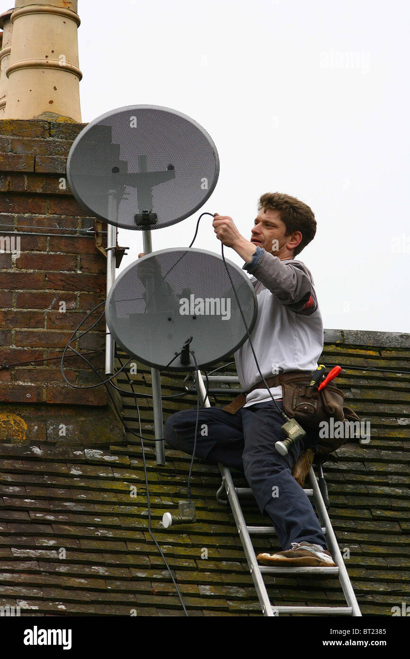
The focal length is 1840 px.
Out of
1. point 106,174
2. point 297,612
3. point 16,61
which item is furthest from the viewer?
point 16,61

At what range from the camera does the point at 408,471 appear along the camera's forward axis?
10.7m

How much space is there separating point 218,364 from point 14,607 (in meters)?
4.72

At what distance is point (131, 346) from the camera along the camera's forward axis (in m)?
9.37

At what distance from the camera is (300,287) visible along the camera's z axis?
30.7ft

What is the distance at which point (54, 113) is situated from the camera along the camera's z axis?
1161 centimetres

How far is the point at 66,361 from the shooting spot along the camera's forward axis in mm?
10187

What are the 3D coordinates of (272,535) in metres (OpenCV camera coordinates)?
(0.34, 1.04, 9.30)

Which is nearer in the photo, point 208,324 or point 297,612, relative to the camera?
point 297,612

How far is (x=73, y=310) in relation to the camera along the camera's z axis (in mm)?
10336

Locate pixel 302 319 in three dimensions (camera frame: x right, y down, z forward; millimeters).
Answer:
(520, -52, 9812)

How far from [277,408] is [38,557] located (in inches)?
68.2

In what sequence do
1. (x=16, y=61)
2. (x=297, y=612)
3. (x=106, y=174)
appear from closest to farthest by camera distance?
(x=297, y=612) → (x=106, y=174) → (x=16, y=61)

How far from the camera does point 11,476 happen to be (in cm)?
923

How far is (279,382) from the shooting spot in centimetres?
952

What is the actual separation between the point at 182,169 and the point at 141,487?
5.46 feet

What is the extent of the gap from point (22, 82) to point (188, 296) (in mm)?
3093

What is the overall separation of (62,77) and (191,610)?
504 cm

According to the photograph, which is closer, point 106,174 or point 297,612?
point 297,612

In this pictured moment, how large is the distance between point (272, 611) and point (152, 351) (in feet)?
6.53

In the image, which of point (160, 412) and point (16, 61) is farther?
point (16, 61)

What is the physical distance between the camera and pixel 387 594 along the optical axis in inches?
344

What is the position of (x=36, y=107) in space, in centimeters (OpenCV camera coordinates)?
(-108, -142, 1187)
